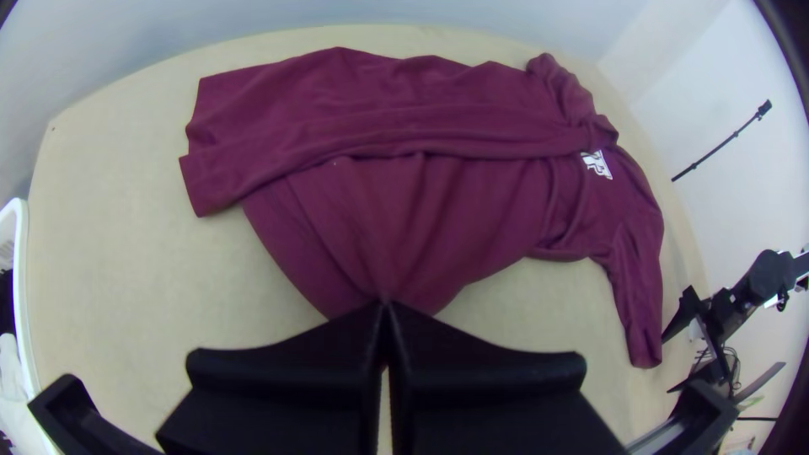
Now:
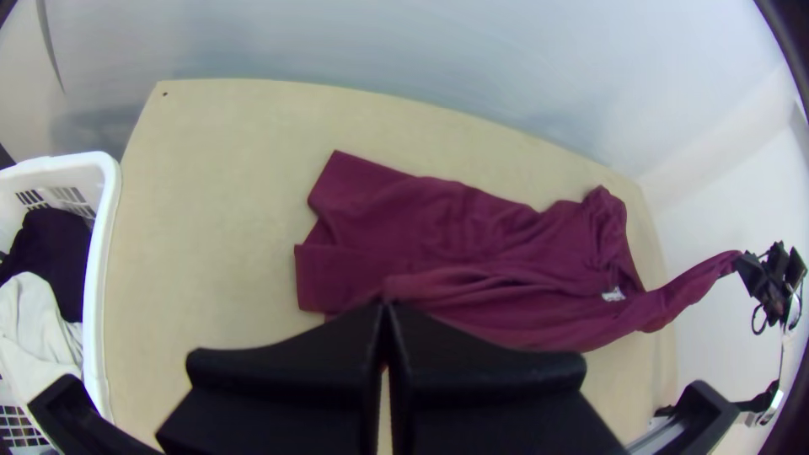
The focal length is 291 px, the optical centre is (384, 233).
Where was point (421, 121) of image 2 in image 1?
[280, 46]
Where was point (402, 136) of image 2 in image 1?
[255, 65]
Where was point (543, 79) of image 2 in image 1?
out of view
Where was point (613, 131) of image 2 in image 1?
[545, 14]
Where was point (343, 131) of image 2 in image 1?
[191, 85]
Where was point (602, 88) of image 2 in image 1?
out of view
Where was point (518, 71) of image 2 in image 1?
out of view
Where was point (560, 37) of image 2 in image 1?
out of view
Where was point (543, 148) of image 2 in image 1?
[451, 36]
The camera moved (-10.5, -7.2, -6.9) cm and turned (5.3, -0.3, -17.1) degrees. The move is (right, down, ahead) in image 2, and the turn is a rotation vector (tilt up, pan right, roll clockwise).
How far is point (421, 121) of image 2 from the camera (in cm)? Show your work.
In image 1: (280, 46)
Lens distortion: too large to triangulate
Estimated depth ≈ 36.7 cm
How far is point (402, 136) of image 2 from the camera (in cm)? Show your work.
In image 1: (255, 65)
Lens distortion: too large to triangulate
Estimated depth ≈ 34.4 cm
